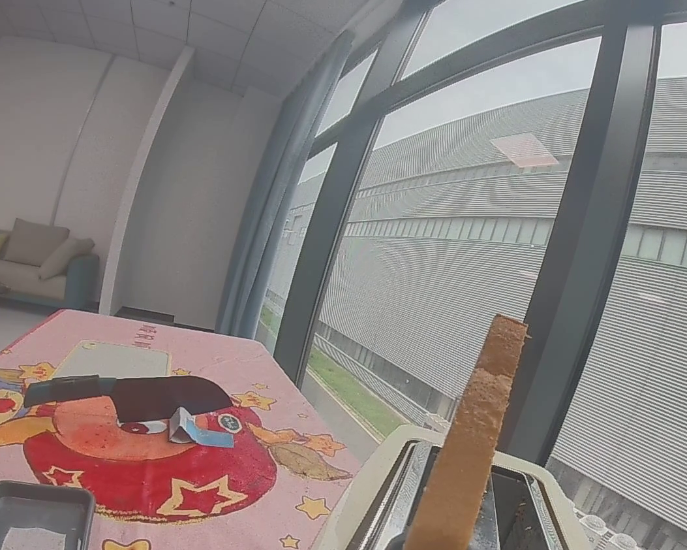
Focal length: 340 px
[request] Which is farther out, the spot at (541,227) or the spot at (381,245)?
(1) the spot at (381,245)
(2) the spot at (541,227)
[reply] (1)
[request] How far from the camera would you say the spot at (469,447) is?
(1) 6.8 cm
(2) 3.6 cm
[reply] (1)
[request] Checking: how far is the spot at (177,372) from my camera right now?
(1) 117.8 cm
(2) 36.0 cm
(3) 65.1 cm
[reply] (3)
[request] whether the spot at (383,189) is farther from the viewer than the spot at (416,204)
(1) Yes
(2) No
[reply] (1)
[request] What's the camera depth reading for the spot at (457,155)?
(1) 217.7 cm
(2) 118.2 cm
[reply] (2)
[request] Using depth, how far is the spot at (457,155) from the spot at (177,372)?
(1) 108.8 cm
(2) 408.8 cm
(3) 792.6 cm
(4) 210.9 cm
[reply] (1)
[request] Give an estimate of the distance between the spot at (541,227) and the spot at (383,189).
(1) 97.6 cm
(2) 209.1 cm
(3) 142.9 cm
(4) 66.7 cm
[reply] (1)
